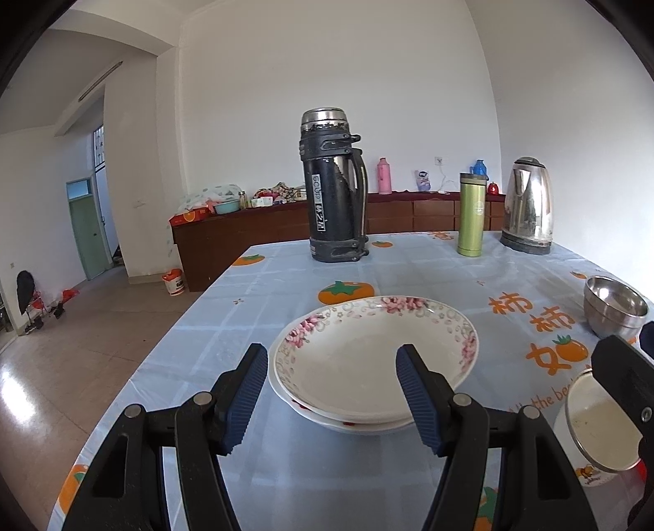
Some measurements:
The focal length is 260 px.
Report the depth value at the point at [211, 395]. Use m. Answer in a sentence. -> It's 0.07 metres away.
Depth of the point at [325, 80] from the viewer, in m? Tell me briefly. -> Roughly 2.11 metres.
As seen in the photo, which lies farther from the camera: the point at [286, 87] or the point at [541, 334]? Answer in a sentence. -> The point at [286, 87] is the farther one.
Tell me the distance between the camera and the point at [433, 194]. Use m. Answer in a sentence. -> The depth is 2.27 metres.
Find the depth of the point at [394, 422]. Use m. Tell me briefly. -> Depth: 0.14 metres.
